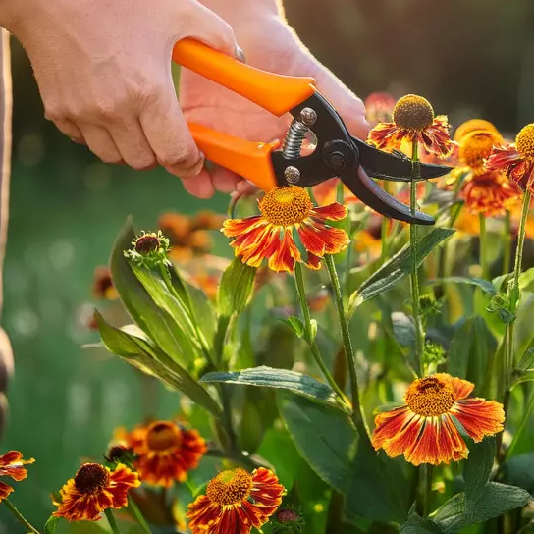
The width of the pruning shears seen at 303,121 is 6.1 centimeters.
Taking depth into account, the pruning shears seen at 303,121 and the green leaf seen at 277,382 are 15.8 centimeters apart.
